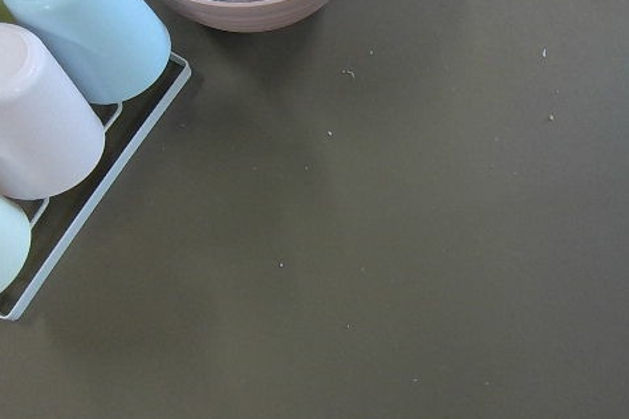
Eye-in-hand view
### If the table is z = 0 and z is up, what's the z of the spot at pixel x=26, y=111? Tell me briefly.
The spot at pixel x=26, y=111 is 145 mm above the table.

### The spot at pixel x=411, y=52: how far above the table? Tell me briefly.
Measured up from the table, the spot at pixel x=411, y=52 is at 0 mm.

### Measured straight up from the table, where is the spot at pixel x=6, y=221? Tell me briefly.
Relative to the table, the height of the spot at pixel x=6, y=221 is 103 mm.

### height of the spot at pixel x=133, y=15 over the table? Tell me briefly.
Relative to the table, the height of the spot at pixel x=133, y=15 is 122 mm.

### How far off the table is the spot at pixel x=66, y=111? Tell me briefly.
Relative to the table, the height of the spot at pixel x=66, y=111 is 126 mm.

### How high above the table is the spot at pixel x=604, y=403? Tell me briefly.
Measured up from the table, the spot at pixel x=604, y=403 is at 0 mm.

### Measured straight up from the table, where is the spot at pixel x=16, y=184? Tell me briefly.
The spot at pixel x=16, y=184 is 104 mm above the table.

